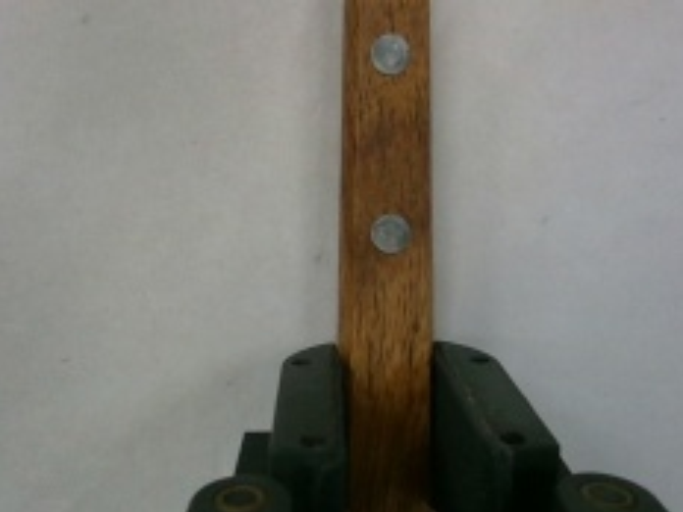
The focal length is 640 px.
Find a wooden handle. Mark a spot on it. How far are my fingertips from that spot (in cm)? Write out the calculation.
Where the fingertips would meet: at (386, 396), depth ~ 11.4 cm
Wooden handle: at (387, 160), depth ~ 8.6 cm
Forward = object depth - fingertip depth = 8.6 - 11.4 = -2.8 cm
Right of the fingertips ~ -0.2 cm
Down from the fingertips ~ -3.4 cm
Distance = sqrt(forward**2 + right**2 + down**2) = sqrt((-2.8)**2 + (-0.2)**2 + (-3.4)**2) = 4.4 cm
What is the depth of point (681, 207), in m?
0.109
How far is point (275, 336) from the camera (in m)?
0.109
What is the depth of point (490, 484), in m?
0.069
